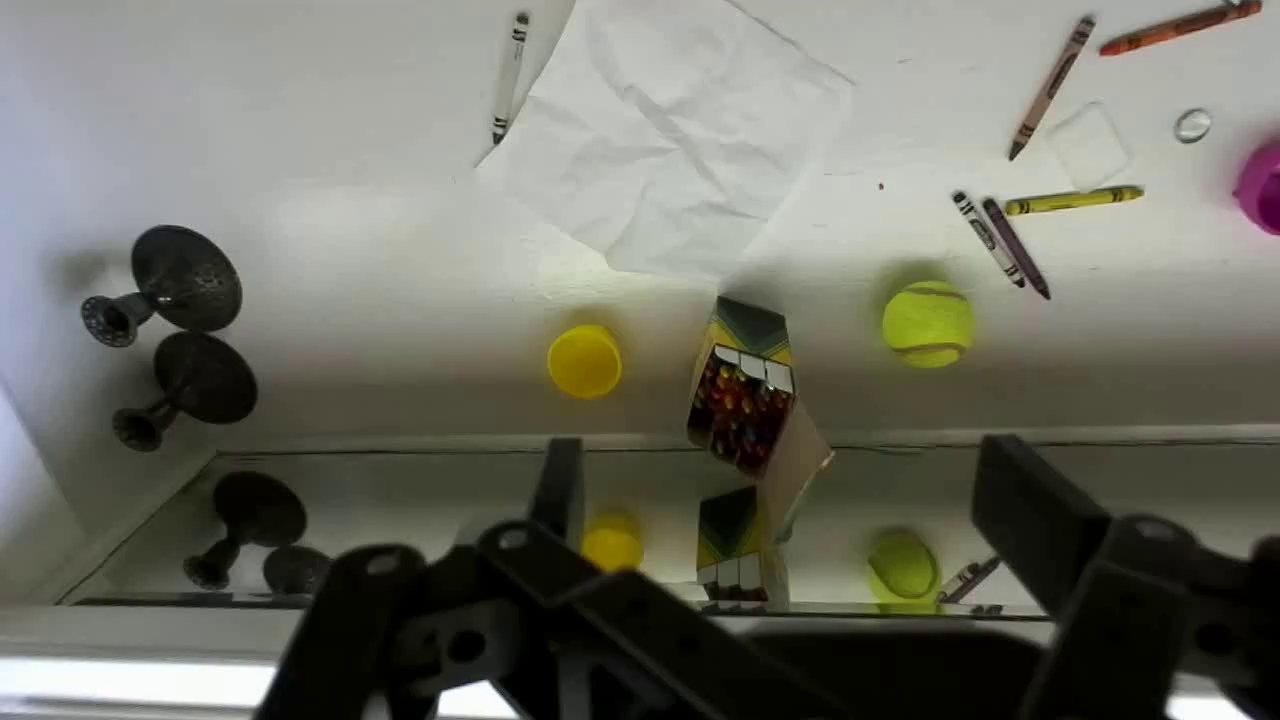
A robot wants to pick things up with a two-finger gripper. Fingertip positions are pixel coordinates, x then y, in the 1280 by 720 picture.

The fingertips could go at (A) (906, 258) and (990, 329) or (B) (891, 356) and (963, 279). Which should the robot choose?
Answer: B

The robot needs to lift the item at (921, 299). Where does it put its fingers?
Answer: [[872, 345], [981, 293]]

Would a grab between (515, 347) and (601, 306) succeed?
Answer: No

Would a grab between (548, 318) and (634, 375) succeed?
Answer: Yes

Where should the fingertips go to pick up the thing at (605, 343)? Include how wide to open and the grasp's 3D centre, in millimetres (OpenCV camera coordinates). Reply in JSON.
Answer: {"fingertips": [[545, 331], [634, 365]], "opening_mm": 79, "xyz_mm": [-45, -13, 607]}

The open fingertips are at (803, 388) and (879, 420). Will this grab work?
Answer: No

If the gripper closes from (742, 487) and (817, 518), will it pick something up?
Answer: Yes

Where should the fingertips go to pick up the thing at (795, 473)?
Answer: [[692, 373], [813, 408]]

